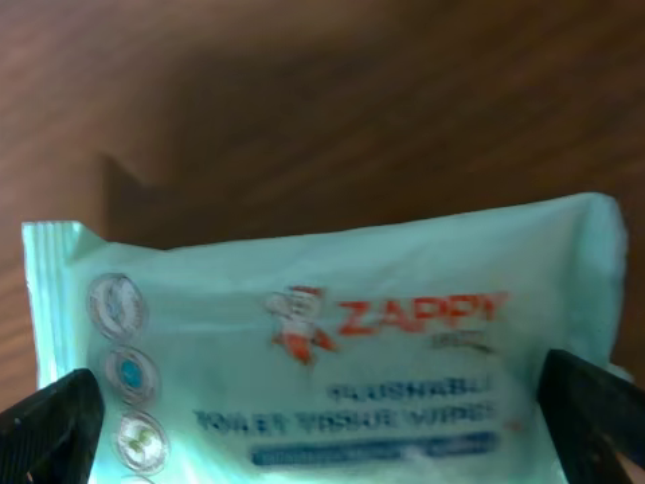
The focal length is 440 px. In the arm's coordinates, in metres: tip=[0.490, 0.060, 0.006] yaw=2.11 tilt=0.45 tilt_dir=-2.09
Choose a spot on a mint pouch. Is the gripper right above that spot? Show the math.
Mint pouch: at (324, 356)
Spot straight below the gripper: (309, 400)
Error right in the image: about 0.004 m
Error up in the image: about 0.011 m
Image right, in the arm's axes = (cos(yaw), sin(yaw)) = (cos(2.11), sin(2.11)) = (-0.513, 0.858)
Image up, in the arm's axes = (-sin(yaw), cos(yaw)) = (-0.858, -0.513)
Move = error right * image right + error up * image up = 0.004 * (-0.513, 0.858) + 0.011 * (-0.858, -0.513) = (-0.011, -0.002) m
Goal = tip + move = (0.490, 0.060) + (-0.011, -0.002) = (0.479, 0.058) m
Distance to move = sqrt((-0.011)^2 + (-0.002)^2) = 0.011 m
Lined up (within 0.02 m)? 0.011 < 0.02, so yes
